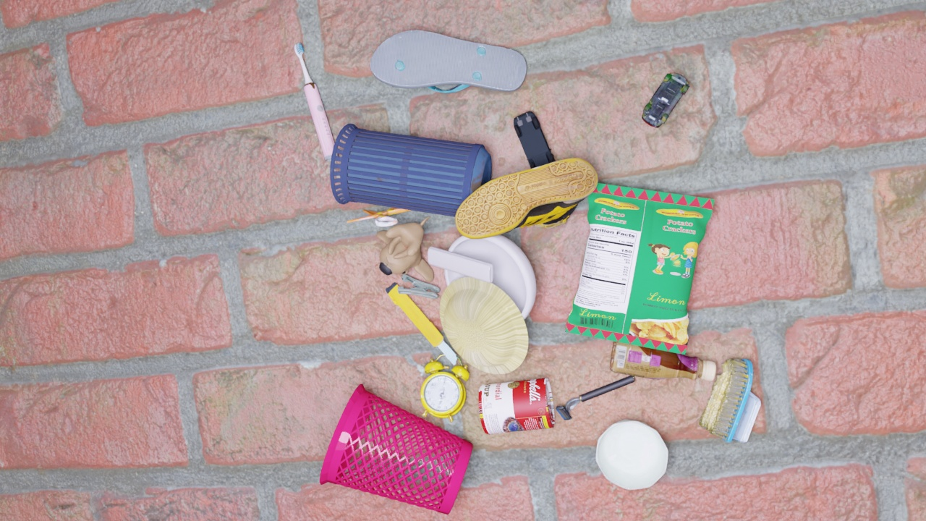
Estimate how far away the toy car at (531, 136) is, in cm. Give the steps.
Edge pixels: (522, 113), (543, 164)
Actual size across the line of sight ≈ 9.4 cm
Size in the image = sqrt((543 - 522)^2 + (164 - 113)^2) = 55 px
Focal length ≈ 660 px
Depth = focal length * actual size / size in the image = 660 * 9.4 / 55 = 112.8 cm
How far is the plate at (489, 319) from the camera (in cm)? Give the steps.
Edge pixels: (483, 281), (484, 372)
Actual size across the line of sight ≈ 15.7 cm
Size in the image = sqrt((484 - 483)^2 + (372 - 281)^2) = 91 px
Depth = focal length * actual size / size in the image = 660 * 15.7 / 91 = 113.9 cm
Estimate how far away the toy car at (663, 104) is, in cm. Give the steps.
Edge pixels: (682, 75), (648, 125)
Actual size across the line of sight ≈ 9.7 cm
Size in the image = sqrt((682 - 648)^2 + (125 - 75)^2) = 60 px
Depth = focal length * actual size / size in the image = 660 * 9.7 / 60 = 106.7 cm
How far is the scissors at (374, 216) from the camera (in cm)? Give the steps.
Edge pixels: (347, 221), (410, 210)
Actual size across the line of sight ≈ 11.4 cm
Size in the image = sqrt((410 - 347)^2 + (221 - 210)^2) = 64 px
Depth = focal length * actual size / size in the image = 660 * 11.4 / 64 = 117.6 cm
